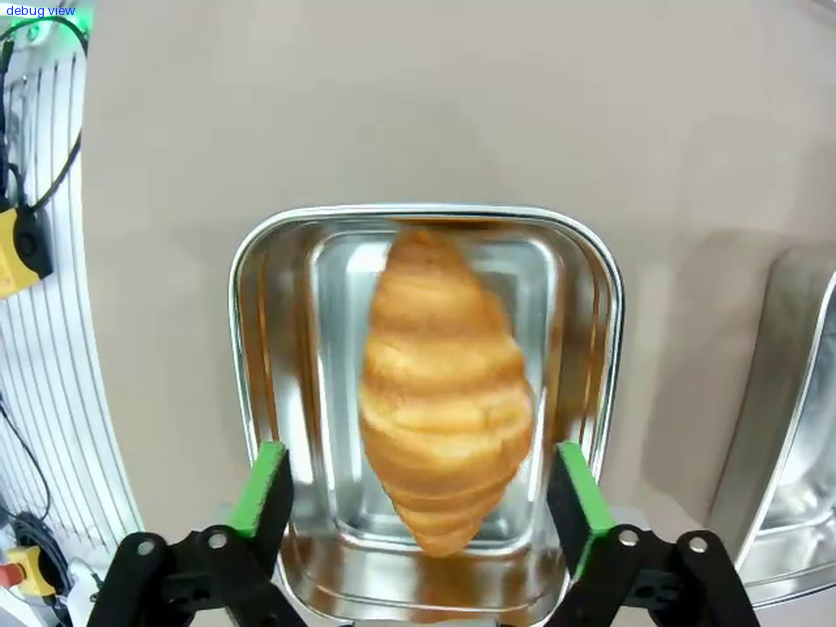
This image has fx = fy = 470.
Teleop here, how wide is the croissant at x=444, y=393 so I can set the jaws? 6cm
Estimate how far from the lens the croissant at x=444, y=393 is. 15cm
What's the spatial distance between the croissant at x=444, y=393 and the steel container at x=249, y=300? 7cm
